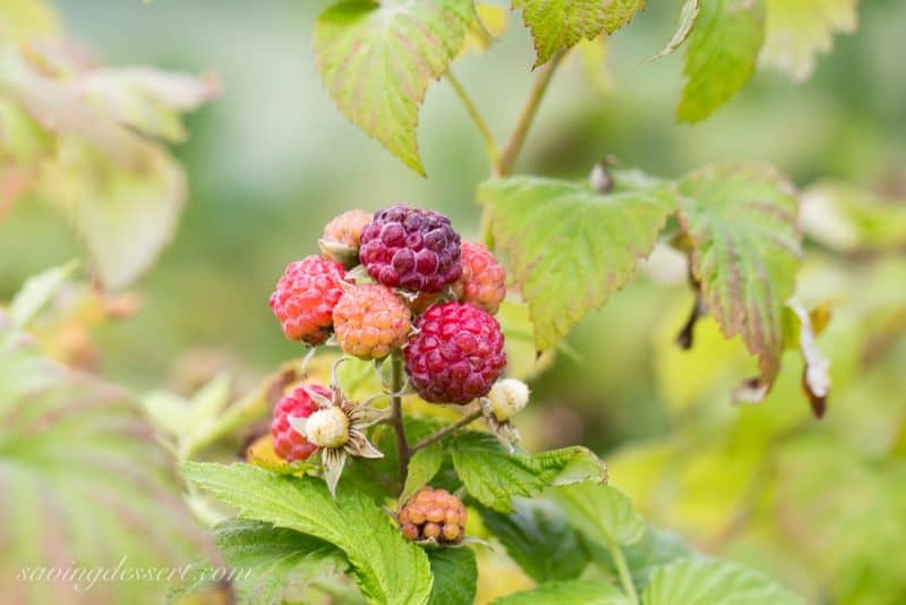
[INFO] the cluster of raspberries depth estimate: 22.8 centimeters.
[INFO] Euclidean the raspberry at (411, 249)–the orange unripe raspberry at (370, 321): 1.1 centimeters.
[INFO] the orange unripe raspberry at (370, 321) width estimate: 1.0 centimeters.
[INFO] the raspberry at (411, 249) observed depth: 22.2 centimeters.
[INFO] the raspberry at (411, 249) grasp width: 1.4 centimeters.
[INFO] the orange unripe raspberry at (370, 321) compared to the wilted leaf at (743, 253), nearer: The orange unripe raspberry.
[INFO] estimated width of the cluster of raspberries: 3.0 centimeters.
